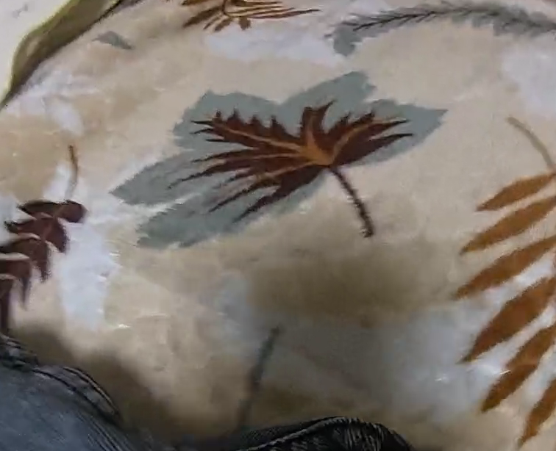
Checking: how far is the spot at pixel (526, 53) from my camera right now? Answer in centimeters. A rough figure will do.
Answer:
Approximately 25 centimeters.
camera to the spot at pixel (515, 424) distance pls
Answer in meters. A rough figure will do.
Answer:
Approximately 0.13 meters.
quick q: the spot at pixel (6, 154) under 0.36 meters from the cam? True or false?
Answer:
True.
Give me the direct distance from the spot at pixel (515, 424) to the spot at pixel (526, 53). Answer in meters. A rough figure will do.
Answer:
Approximately 0.24 meters.
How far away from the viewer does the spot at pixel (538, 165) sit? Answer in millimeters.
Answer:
Approximately 197 millimeters.
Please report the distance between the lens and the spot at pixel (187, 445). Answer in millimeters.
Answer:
Approximately 151 millimeters.
